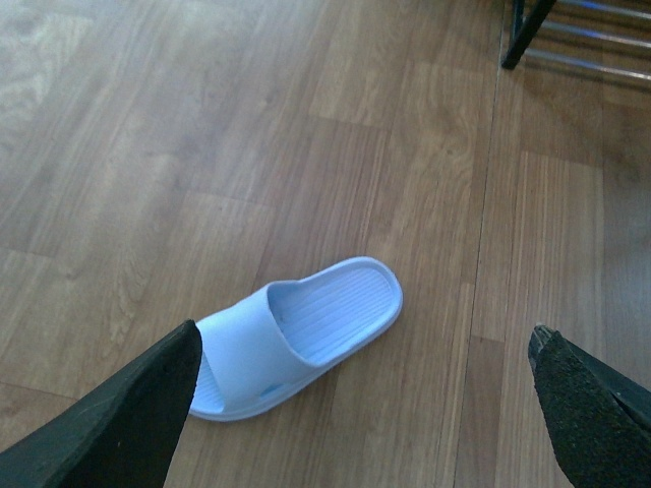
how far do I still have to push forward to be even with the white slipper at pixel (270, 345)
The white slipper at pixel (270, 345) is 0.185 meters ahead.
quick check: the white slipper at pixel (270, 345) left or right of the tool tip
Left, that's it.
